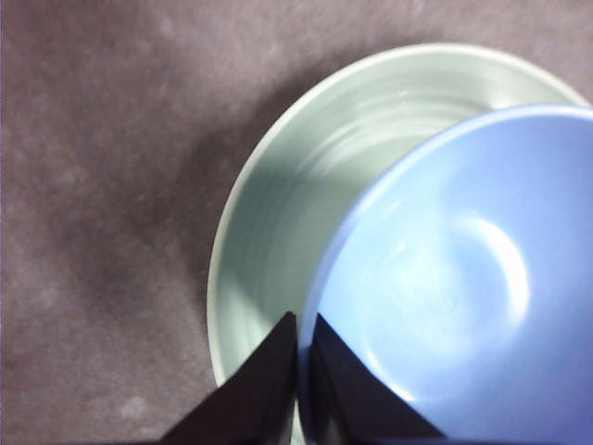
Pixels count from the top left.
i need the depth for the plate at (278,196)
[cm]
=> The depth is 16.4 cm.
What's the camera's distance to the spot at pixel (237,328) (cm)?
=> It's roughly 15.3 cm from the lens.
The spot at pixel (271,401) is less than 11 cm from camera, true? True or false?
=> True
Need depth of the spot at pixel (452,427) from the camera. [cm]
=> Estimated at 15.6 cm.
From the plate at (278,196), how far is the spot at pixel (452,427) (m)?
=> Straight line: 0.108 m.
